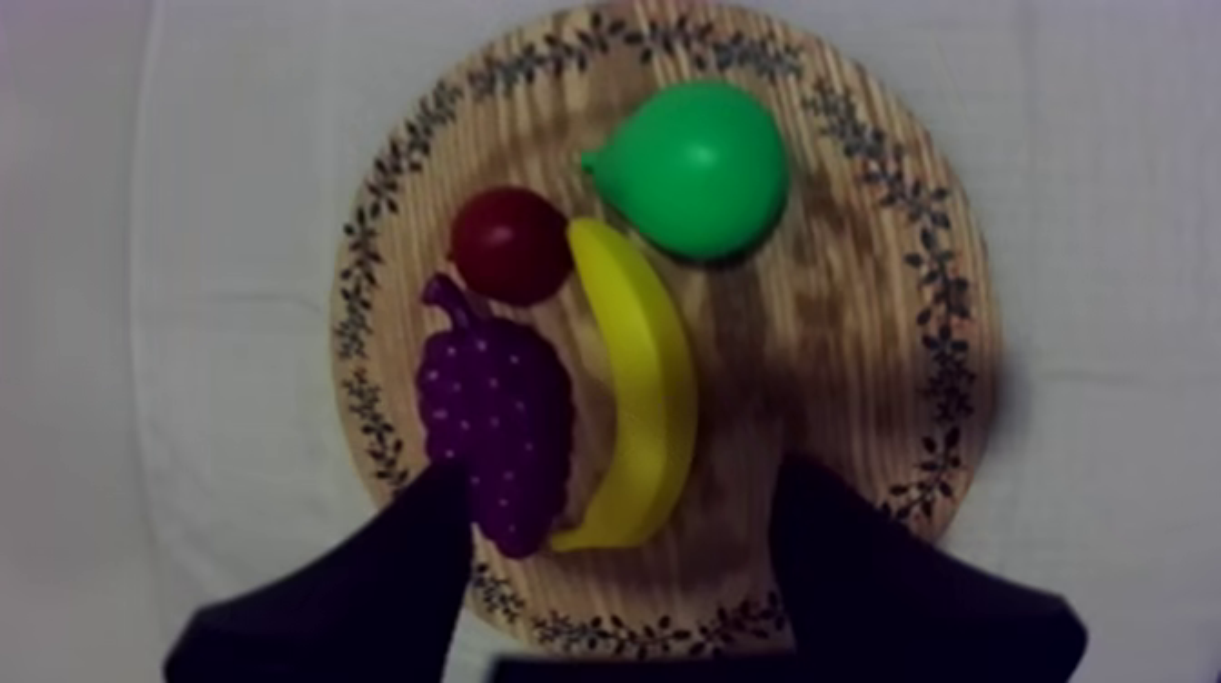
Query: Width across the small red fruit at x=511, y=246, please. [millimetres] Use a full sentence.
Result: The breadth of the small red fruit at x=511, y=246 is about 50 millimetres.
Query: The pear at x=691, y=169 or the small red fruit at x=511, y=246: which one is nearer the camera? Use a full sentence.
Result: The pear at x=691, y=169 and the small red fruit at x=511, y=246 differ in depth, and the closer of them is the pear.
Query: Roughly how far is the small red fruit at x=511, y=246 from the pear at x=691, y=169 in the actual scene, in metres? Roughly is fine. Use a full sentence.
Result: The pear at x=691, y=169 lies at a distance from the small red fruit at x=511, y=246 of about 0.09 metres.
